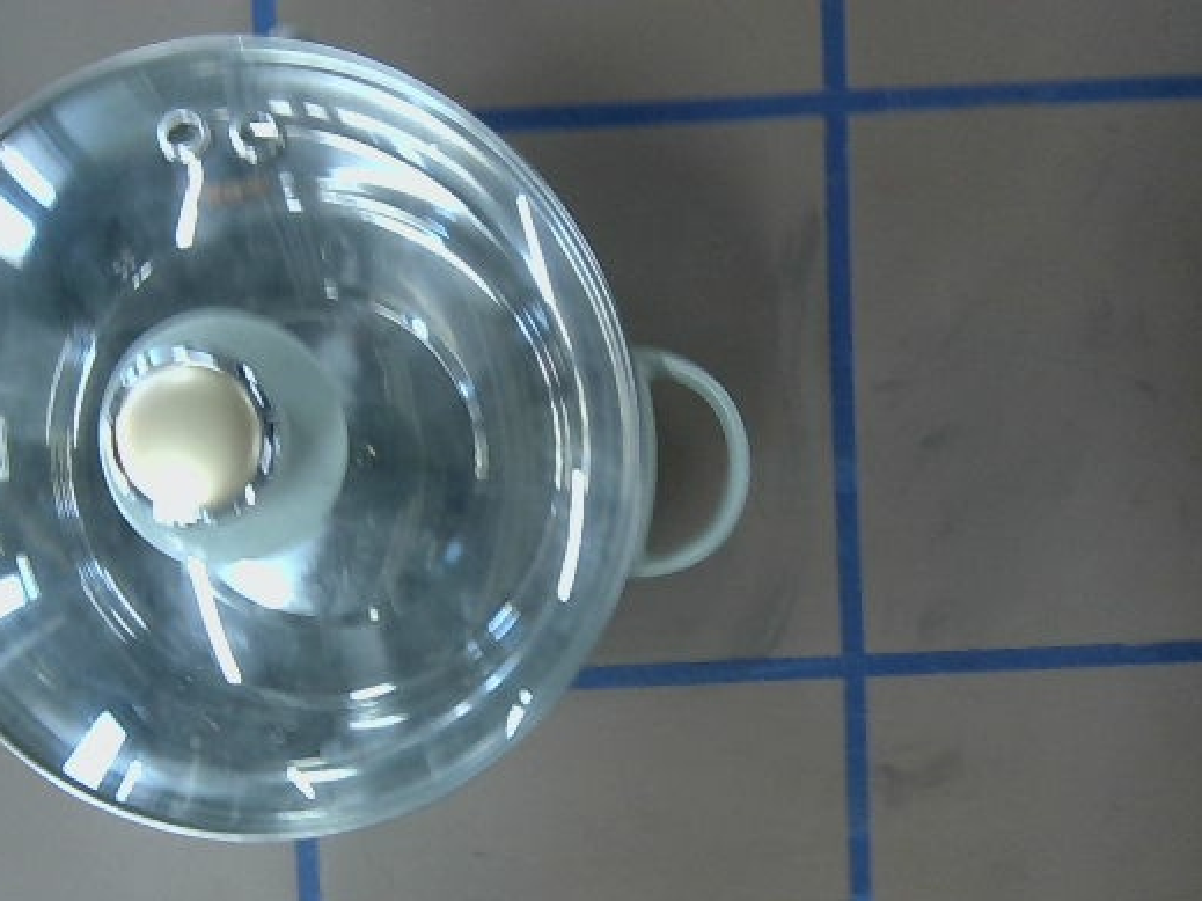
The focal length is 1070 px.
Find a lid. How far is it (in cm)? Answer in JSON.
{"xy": [255, 418], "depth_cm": 29.5}
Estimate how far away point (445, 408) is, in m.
0.420
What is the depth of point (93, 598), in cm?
39.2
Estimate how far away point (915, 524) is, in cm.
47.4
